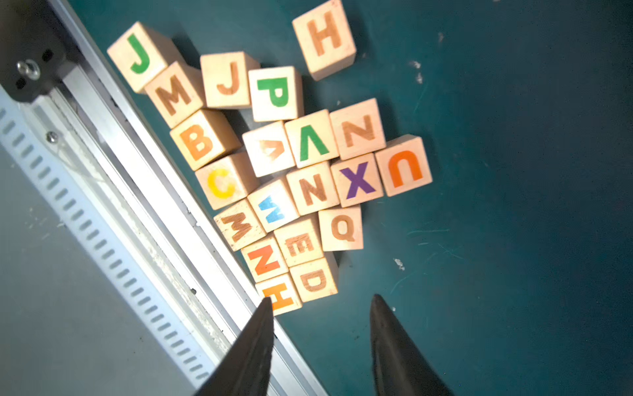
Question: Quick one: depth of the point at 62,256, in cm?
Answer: It's 22.2 cm away.

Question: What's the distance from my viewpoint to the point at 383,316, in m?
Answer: About 0.076 m.

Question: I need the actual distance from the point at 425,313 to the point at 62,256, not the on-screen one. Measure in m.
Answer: About 0.357 m apart.

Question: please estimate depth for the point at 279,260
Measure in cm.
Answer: Approximately 16.9 cm.

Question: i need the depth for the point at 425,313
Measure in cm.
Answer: Its depth is about 20.0 cm.

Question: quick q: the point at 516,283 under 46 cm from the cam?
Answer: yes

